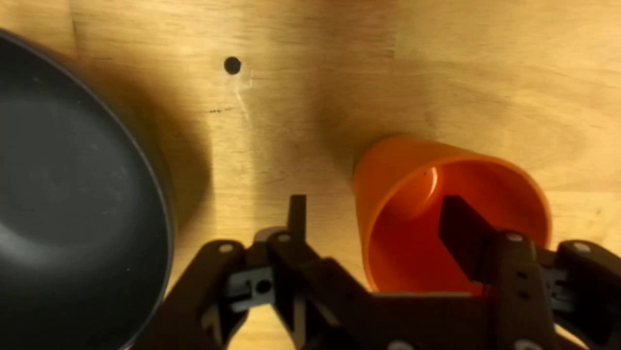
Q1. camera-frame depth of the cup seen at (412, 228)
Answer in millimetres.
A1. Approximately 227 mm

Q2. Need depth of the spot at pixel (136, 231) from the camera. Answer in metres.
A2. Approximately 0.220 m

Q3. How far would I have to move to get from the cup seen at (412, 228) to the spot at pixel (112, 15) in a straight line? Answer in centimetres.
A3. Approximately 21.1 cm

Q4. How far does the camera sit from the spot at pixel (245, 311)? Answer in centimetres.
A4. Approximately 11.8 cm

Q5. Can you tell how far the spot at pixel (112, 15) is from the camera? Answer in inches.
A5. Approximately 7.5 in

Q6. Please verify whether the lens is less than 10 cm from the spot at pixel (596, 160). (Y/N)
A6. N

